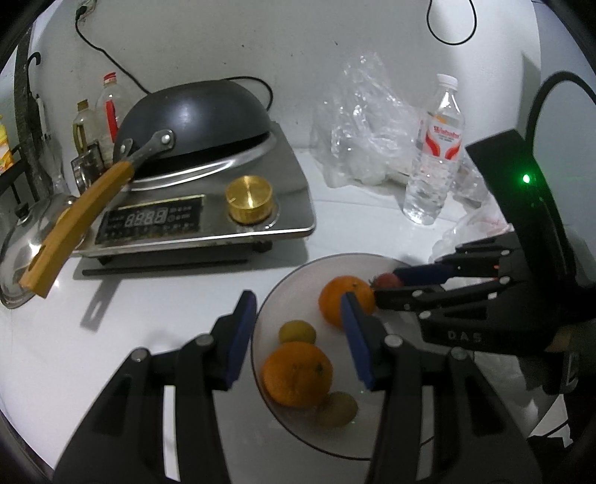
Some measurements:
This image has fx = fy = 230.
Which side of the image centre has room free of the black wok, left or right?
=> right
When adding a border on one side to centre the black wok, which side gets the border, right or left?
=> left
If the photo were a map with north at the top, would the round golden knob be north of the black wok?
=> no
